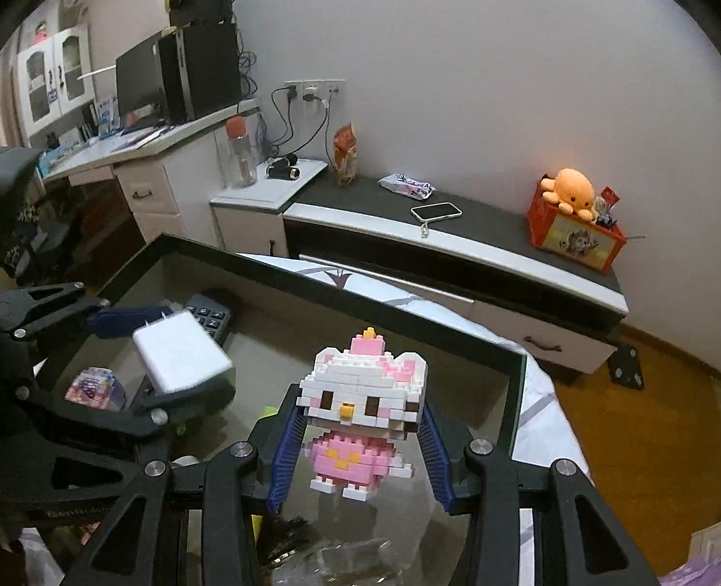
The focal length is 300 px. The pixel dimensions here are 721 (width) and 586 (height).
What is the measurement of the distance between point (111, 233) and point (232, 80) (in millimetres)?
1644

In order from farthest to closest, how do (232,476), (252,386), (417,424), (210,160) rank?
(210,160), (252,386), (417,424), (232,476)

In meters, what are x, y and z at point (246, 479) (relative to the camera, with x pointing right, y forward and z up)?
(-0.031, 0.065, -0.049)

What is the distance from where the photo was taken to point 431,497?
0.13 metres

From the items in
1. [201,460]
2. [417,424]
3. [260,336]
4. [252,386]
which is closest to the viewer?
[417,424]

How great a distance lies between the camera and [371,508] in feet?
0.41

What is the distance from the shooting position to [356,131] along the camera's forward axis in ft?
3.22

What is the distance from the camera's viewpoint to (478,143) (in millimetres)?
868

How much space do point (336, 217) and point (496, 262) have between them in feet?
1.57

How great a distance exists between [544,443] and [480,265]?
68.8cm

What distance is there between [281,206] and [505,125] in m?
0.78

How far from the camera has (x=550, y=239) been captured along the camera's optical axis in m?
0.79

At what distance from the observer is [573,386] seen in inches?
35.61

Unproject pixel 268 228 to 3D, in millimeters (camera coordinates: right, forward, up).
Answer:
(-298, 931, 214)

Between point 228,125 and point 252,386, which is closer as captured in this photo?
point 252,386

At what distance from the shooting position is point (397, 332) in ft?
0.52

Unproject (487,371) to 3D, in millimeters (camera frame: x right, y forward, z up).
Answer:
(67, 144, -40)

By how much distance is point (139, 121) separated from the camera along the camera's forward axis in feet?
3.29

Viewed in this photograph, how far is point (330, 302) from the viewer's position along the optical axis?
0.551 ft

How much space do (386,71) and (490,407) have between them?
1.03m

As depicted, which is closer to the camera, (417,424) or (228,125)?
(417,424)

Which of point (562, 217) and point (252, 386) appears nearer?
point (252, 386)
